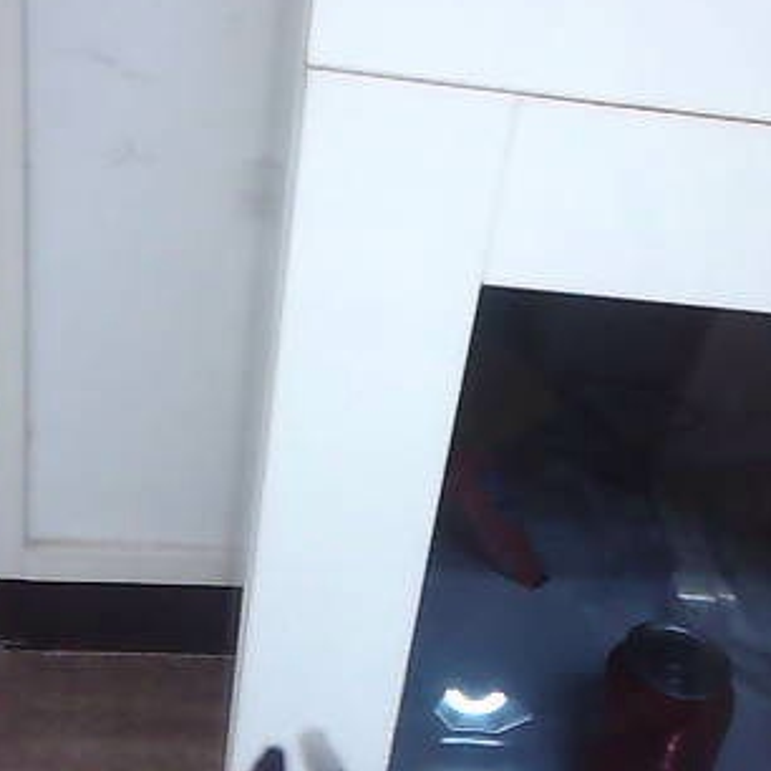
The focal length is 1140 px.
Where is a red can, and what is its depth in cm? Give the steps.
Position in the image: (671, 696)
Edge pixels: (603, 728), (717, 758)
Size in pixels = √((717 - 603)² + (758 - 728)²) = 118 px
Real size ≈ 5.9 cm
Depth = focal length × real size / size in pixels = 1140 × 5.9 / 118 = 57.0 cm
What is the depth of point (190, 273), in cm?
113.0
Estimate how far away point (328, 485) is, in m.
0.44
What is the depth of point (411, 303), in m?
0.41
